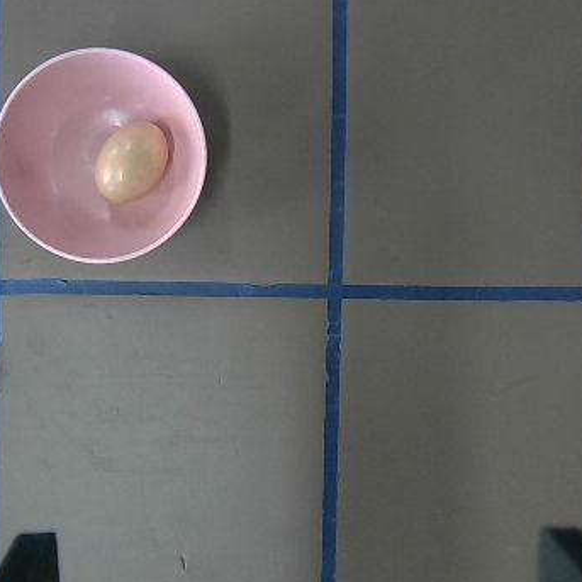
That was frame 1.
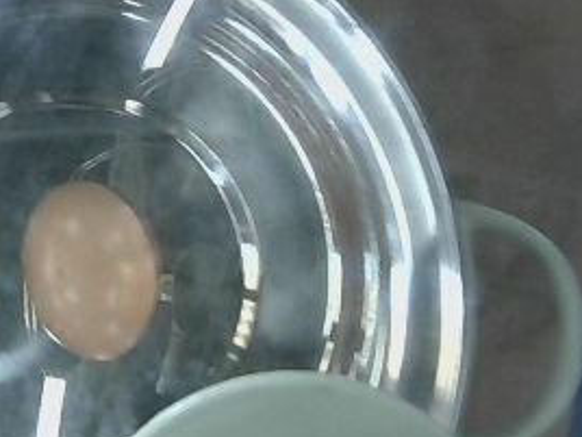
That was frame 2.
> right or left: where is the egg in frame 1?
left
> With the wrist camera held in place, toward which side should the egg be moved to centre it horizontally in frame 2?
right
